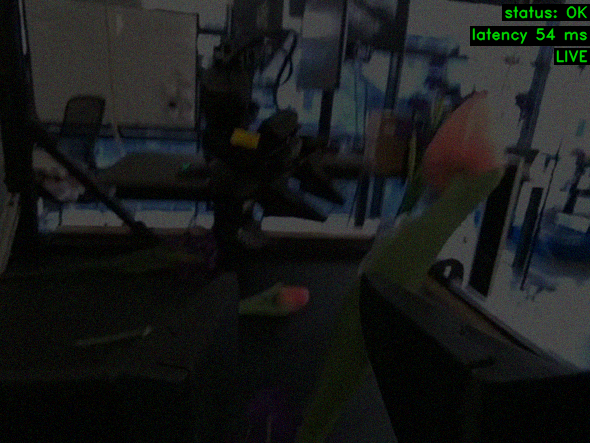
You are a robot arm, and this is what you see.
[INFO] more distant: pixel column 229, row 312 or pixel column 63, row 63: Pixel column 63, row 63
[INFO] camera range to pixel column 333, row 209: 53.0 cm
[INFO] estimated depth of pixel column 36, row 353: 43.0 cm
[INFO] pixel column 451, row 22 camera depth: 346.6 cm
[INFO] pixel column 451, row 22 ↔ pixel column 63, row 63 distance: 315.5 cm
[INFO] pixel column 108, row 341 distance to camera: 46.5 cm
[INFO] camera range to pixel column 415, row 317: 7.8 cm
